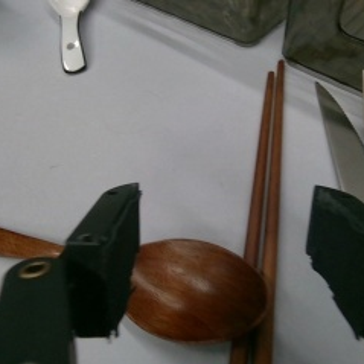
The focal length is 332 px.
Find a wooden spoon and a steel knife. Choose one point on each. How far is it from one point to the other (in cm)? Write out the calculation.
Wooden spoon: at (188, 289), depth ≈ 13.0 cm
Steel knife: at (352, 153), depth ≈ 17.3 cm
Difference in the image plane ≈ 10.3 cm
Depth difference = 17.3 - 13.0 = 4.3 cm
Distance = √(difference in the image plane² + depth difference²) = √(10.3² + 4.3²) = 11.2 cm
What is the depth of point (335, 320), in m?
0.13
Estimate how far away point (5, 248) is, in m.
0.16
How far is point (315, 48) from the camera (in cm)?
19.6
